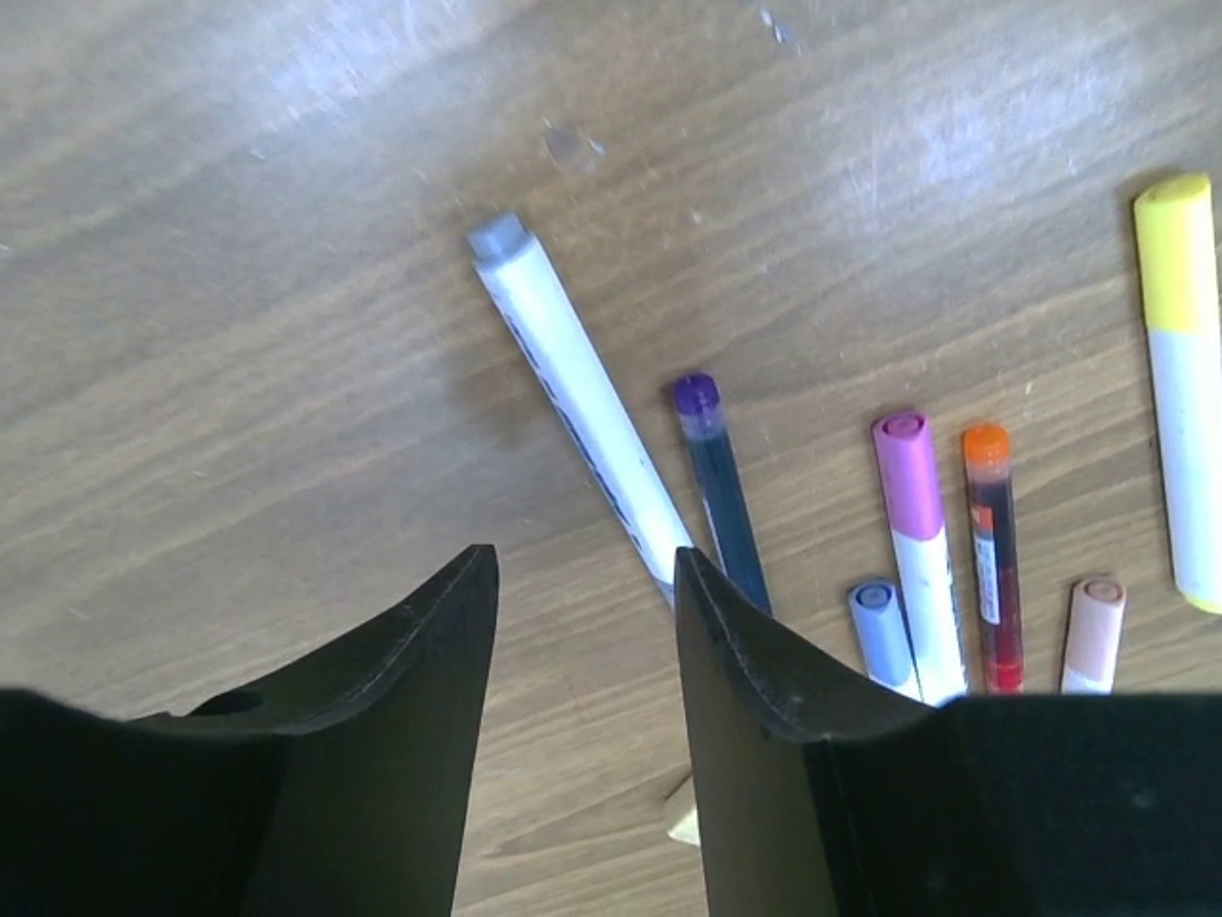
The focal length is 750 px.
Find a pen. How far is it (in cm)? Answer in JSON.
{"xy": [516, 268], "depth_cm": 14.3}
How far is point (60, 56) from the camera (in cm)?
12.6
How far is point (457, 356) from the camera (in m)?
0.159
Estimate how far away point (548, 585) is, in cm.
19.4
